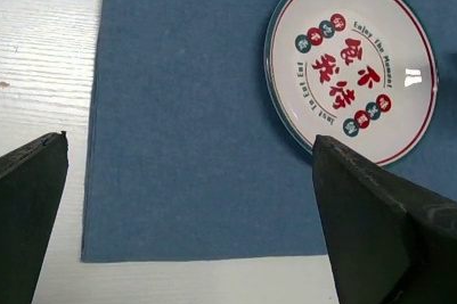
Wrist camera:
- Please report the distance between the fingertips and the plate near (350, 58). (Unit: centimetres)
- 34.3 cm.
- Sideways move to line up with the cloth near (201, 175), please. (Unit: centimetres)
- 0.3 cm right.
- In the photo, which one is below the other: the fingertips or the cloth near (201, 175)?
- The cloth near (201, 175).
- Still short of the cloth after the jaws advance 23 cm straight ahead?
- No.
